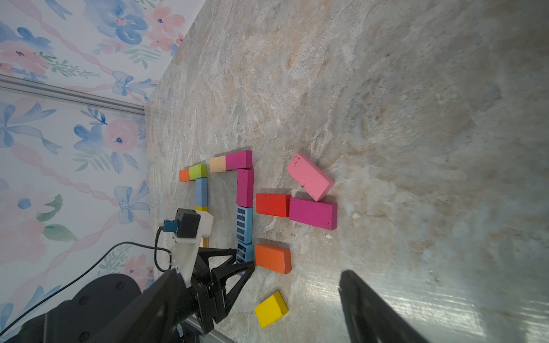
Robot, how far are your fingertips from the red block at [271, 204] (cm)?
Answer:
~19.7 cm.
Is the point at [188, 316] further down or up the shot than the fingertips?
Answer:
Down.
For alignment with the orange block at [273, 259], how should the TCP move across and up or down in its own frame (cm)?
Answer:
Right by 1.5 cm, down by 15.0 cm.
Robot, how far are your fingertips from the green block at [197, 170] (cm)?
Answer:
~39.8 cm.
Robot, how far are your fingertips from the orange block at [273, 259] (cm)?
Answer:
~20.6 cm.
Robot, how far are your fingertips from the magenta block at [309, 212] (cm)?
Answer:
~16.3 cm.
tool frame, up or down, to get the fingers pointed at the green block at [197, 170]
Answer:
Down.
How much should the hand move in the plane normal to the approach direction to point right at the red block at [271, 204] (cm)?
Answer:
Right by 1.2 cm, down by 8.3 cm.
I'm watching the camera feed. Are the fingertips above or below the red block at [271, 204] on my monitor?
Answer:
Below.
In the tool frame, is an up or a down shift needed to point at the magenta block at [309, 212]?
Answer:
Down.
